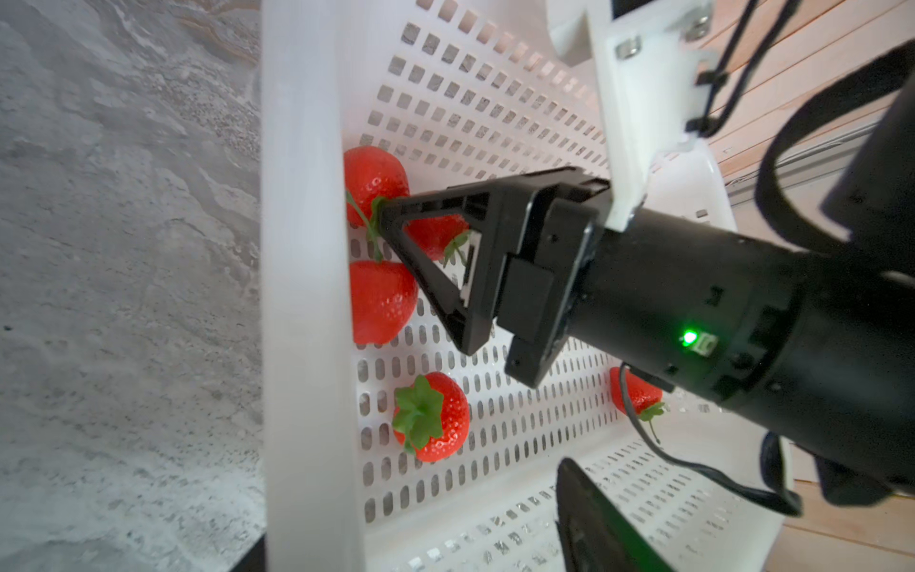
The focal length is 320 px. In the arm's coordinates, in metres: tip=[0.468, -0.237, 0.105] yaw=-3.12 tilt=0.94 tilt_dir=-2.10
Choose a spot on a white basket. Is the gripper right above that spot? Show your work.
White basket: pixel (411, 509)
Where the gripper would land: (350, 441)
Error right in the image ≈ 0.027 m
Error up in the image ≈ -0.030 m
Image right, in the arm's axes = (cos(yaw), sin(yaw)) = (cos(-3.12), sin(-3.12)) = (-1.000, -0.022)
Image up, in the arm's axes = (-sin(yaw), cos(yaw)) = (0.022, -1.000)
Move = error right × image right + error up × image up = 0.027 × (-1.000, -0.022) + (-0.030) × (0.022, -1.000) = (-0.028, 0.029) m
Goal = tip + move = (0.468, -0.237) + (-0.028, 0.029) = (0.440, -0.208) m
Distance to move = √((-0.028)² + 0.029²) = 0.040 m
Lined up (within 0.02 m)? 0.040 ≥ 0.02, so no
